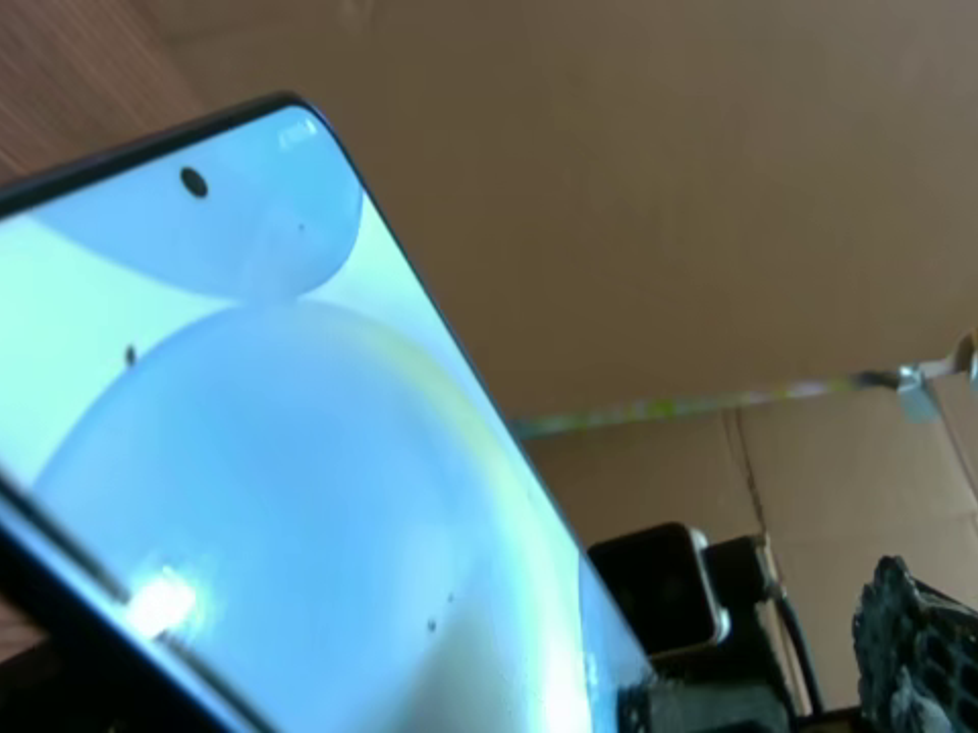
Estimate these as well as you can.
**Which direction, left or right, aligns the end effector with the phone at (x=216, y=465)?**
left

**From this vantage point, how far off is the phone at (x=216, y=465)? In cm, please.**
5.7 cm

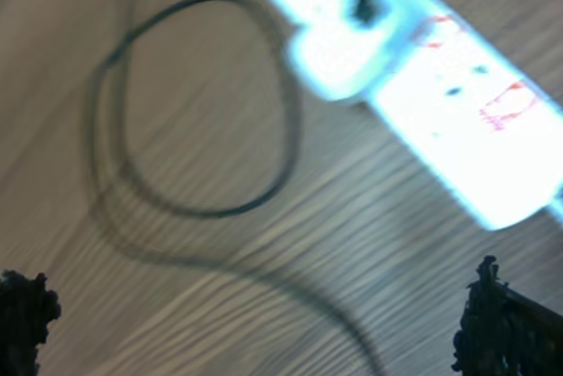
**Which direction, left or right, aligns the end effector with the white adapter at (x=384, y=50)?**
right

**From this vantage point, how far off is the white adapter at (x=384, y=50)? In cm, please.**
23.2 cm

